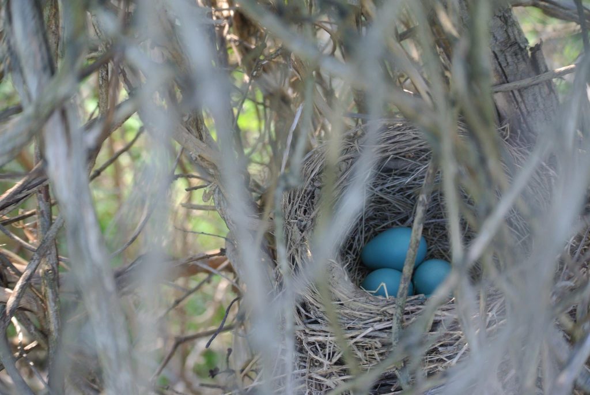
**What's the span of the turquoise egg at 391,249 along its longest direction?
A: 0.7 cm
B: 7.0 cm
C: 1.5 cm
D: 3.2 cm**
D

**What is the depth value of the thin twig at 534,79?
A: 33.5 cm
B: 70.1 cm**
A

**Planning a pinch grasp on the turquoise egg at 391,249: how wide is it?
A: 0.9 cm
B: 1.9 cm**
B

